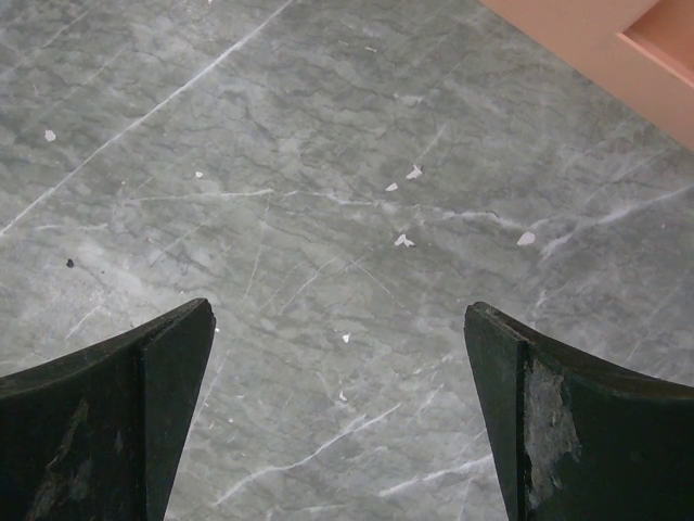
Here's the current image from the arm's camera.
**In this picture, how far from the camera is point <255, 414> (cm)? Digits only.**
26.1

**which one closer to camera, point <85, 394> or point <265, 194>?**
point <85, 394>

**Could you estimate how far point <303, 233> is from the camera (cm)? Digits only.**
25.8

**How far away does point <260, 73> sit from the point where this was shot (cm)? Digits only.**
25.8

**How far is point <401, 353> from me, looking through this camera (cm)? Digits only.**
25.7

**Checking: how far is point <322, 90> from my camera right now (cm)? Digits only.**
25.7

**Can you estimate how far point <260, 73> is from point <401, 353> (cm)? Digits only.**
19.0

